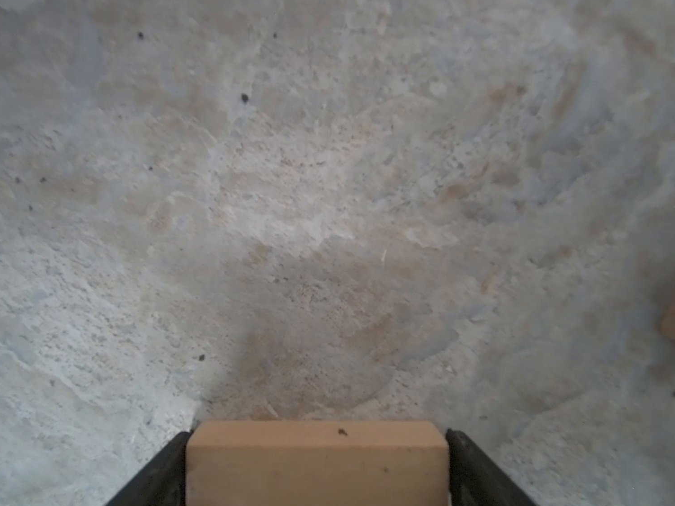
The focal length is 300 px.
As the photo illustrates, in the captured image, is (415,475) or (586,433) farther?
(586,433)

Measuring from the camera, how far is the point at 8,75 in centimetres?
9.5

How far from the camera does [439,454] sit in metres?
0.083

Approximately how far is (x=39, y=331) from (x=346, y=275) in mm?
102

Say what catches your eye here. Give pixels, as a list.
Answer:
- plain tan bar (316, 472)

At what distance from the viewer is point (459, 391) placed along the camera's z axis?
100 mm

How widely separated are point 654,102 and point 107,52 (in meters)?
0.177

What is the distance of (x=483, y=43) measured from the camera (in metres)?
0.106

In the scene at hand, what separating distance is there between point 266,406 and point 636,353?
123mm

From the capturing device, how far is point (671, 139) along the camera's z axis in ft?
0.355

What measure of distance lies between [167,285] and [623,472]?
0.162m

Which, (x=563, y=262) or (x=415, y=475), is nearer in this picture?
(x=415, y=475)

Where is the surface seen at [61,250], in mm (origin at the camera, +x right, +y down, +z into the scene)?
(-90, -1, 93)

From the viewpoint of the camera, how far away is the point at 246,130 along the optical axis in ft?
0.325

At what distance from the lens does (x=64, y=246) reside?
94 millimetres

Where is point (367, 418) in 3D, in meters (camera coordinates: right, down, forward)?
(0.009, 0.051, 0.098)

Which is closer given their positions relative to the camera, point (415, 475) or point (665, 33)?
point (415, 475)

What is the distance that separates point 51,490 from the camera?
0.294ft
